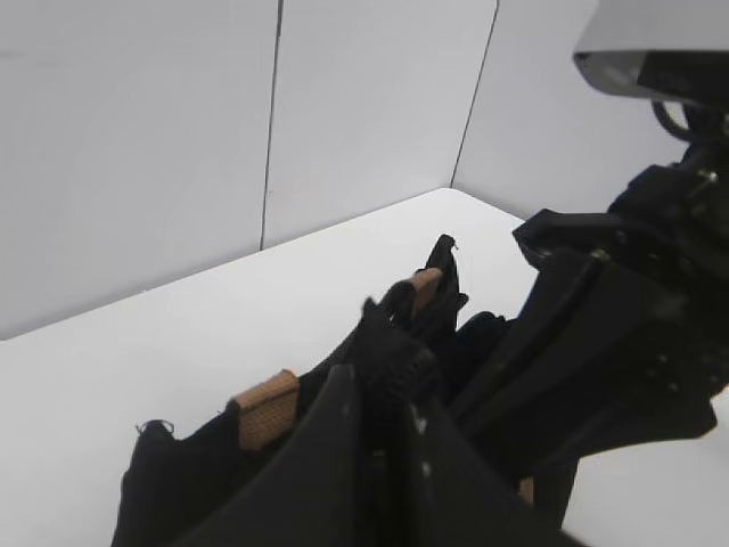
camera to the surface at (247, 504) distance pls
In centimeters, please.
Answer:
Approx. 7.0cm
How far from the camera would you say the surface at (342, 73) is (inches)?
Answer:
Approx. 24.0in
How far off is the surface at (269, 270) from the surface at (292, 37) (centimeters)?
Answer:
Approx. 23.3cm
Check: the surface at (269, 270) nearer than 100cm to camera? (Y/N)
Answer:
Y
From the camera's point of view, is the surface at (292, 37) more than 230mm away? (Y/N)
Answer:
Y
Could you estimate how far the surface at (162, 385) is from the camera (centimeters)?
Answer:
Approx. 43.8cm
